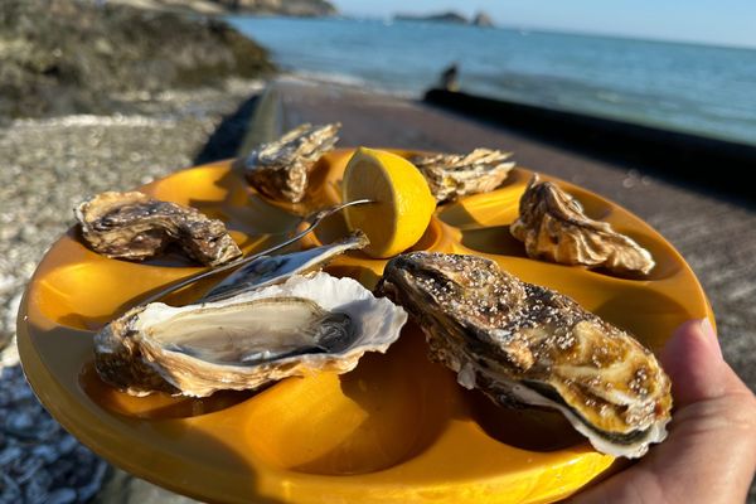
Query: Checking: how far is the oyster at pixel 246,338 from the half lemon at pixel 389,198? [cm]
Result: 8.2 cm
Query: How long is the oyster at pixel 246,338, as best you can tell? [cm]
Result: 10.0 cm
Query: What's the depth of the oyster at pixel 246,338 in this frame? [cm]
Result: 24.8 cm
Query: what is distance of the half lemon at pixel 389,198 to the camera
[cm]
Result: 29.3 cm
